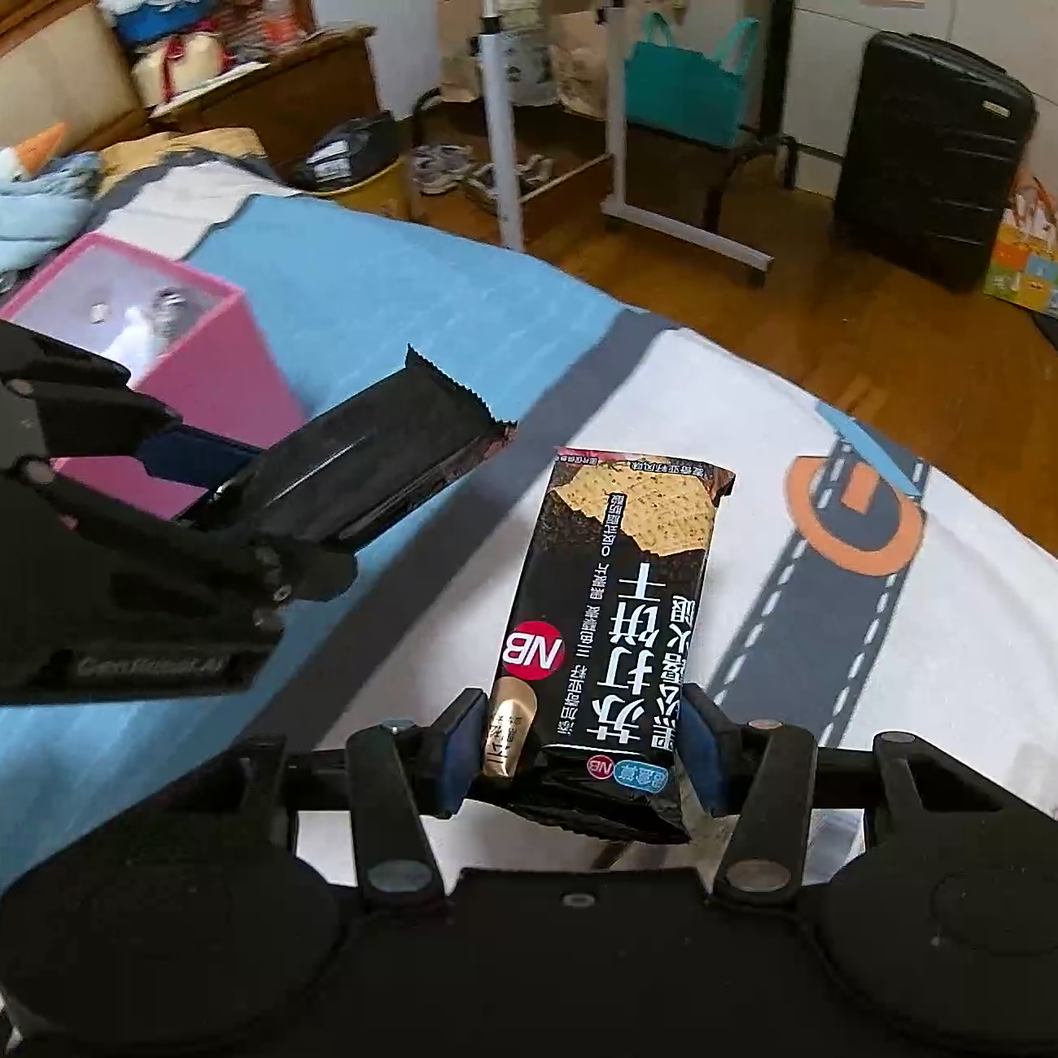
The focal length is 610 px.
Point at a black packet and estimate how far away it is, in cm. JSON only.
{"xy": [579, 747], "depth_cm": 13.8}
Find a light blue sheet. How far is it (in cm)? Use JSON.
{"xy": [339, 288], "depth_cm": 40.3}
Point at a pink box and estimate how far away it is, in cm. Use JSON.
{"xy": [217, 376], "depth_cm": 25.7}
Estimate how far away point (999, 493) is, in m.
0.81
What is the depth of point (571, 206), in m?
1.01
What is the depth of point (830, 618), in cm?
25.9
